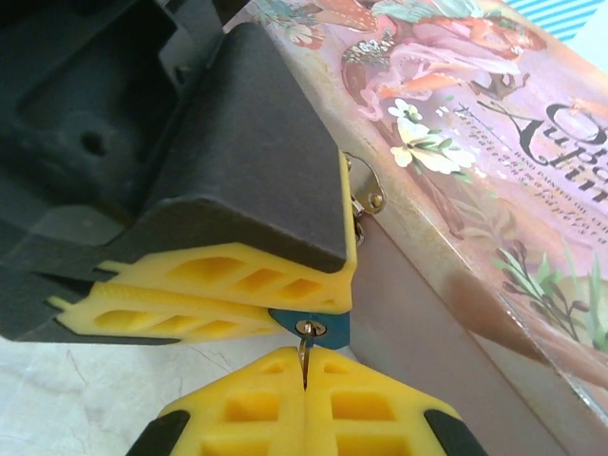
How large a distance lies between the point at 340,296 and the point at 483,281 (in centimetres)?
4.0

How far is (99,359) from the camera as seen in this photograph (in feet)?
0.455

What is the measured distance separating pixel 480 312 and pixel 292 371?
5.4 cm

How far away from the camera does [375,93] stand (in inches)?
5.11

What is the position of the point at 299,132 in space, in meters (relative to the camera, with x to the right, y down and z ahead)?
(0.000, -0.019, 0.072)

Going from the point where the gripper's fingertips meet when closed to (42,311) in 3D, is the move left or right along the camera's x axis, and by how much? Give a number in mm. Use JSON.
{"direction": "left", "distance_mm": 42}

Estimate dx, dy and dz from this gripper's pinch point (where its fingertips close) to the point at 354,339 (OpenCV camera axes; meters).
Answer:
(0.022, 0.012, 0.067)

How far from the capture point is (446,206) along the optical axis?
105mm

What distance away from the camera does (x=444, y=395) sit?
4.91 inches

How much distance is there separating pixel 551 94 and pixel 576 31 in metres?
0.329

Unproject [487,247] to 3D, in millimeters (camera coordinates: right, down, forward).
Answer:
(50, 5, 99)

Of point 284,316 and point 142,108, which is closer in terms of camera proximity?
point 142,108

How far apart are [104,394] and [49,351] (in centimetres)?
2.7

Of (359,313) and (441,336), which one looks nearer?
(441,336)

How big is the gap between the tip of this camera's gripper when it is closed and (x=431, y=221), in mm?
51

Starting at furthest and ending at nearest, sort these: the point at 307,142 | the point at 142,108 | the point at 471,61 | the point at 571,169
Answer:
the point at 471,61 → the point at 571,169 → the point at 307,142 → the point at 142,108

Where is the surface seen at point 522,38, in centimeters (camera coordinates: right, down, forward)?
(11.6, -9.9, 19.2)

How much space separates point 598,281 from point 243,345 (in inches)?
4.82

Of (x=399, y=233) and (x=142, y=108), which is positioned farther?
(x=399, y=233)

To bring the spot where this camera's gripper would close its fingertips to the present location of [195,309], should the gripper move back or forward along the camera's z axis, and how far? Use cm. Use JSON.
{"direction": "back", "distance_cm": 2.2}

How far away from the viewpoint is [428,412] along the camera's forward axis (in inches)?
2.46

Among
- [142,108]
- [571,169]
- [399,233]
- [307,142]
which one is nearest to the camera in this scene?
[142,108]

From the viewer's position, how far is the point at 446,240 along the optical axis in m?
0.098

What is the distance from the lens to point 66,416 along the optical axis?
0.414 ft

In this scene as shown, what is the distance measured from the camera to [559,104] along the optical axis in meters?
0.158

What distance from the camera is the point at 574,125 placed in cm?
15.1

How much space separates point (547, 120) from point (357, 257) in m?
0.097
